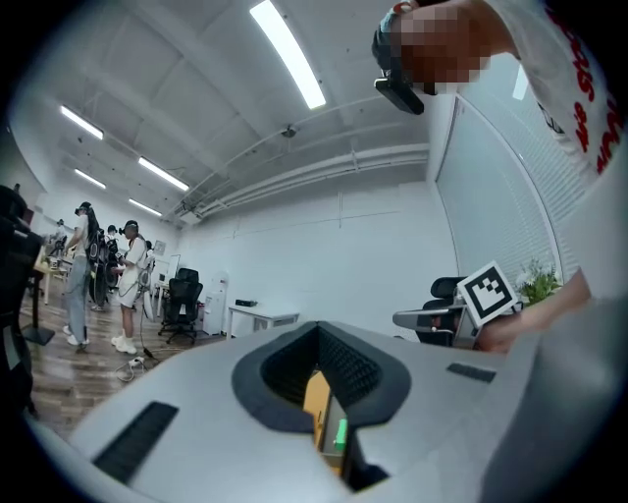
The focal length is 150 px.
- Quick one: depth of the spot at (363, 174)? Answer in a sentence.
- The z-distance from the camera to the spot at (363, 174) is 7.2 feet.
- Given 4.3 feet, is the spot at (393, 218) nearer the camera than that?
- No.
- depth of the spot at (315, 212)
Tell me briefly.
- The scene depth at the spot at (315, 212) is 7.6 feet.
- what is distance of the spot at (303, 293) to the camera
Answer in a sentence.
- From where the picture was taken, the spot at (303, 293) is about 6.5 feet away.
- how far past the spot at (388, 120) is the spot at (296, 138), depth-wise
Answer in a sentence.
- The distance from the camera to the spot at (296, 138) exceeds that to the spot at (388, 120) by 1.7 feet.
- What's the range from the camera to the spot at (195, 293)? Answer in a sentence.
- The camera is separated from the spot at (195, 293) by 5.9 feet.
